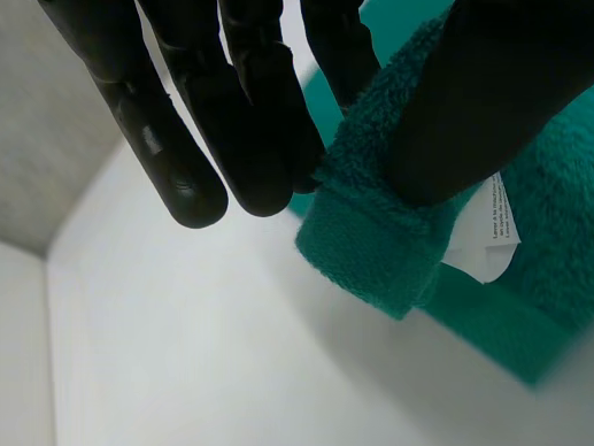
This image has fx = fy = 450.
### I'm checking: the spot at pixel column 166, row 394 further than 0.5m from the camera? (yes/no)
No

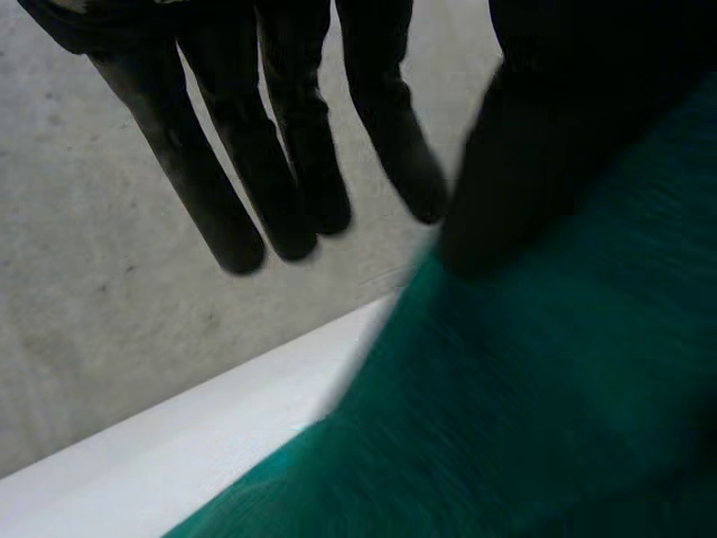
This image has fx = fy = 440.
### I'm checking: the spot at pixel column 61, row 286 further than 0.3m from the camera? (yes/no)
Yes

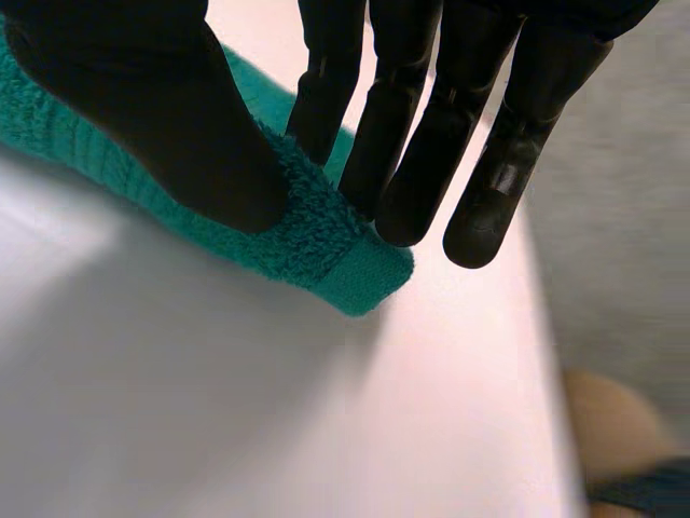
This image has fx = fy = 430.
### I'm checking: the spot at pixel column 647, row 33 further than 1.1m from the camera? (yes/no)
No

